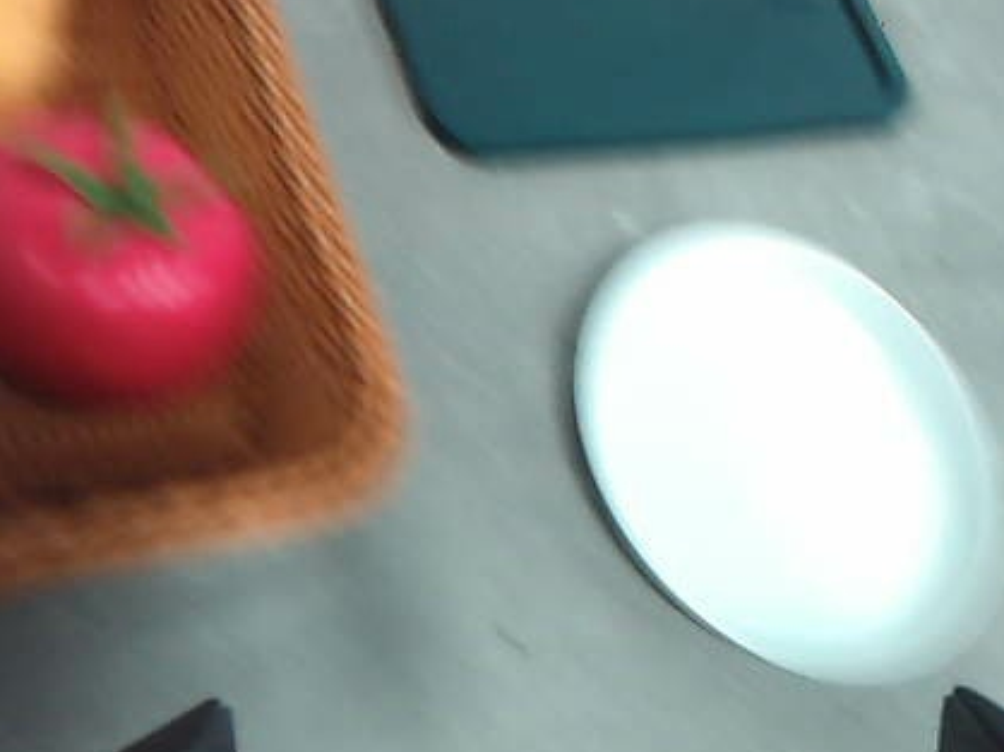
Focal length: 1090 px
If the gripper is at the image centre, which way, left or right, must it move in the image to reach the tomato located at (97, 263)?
left

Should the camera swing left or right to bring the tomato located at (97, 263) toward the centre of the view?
left

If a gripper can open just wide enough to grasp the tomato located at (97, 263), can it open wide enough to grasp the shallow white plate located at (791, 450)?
no

